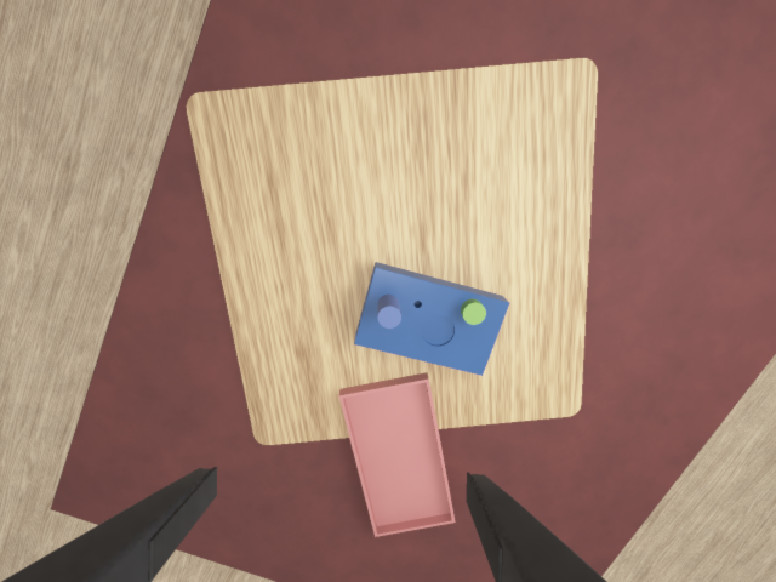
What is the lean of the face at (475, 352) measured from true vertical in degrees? 90
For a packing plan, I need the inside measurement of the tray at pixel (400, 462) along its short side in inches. 4
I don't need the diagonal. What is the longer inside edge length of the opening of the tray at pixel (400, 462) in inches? 8
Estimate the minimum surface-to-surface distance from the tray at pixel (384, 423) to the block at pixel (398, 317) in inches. 1
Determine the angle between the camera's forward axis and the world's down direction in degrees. 16
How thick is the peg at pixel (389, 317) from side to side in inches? 1
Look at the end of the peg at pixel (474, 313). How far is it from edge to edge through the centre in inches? 1
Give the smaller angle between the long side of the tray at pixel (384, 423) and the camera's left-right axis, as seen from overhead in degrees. 79
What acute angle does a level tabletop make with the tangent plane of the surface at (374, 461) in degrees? 0
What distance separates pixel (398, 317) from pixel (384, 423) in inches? 7
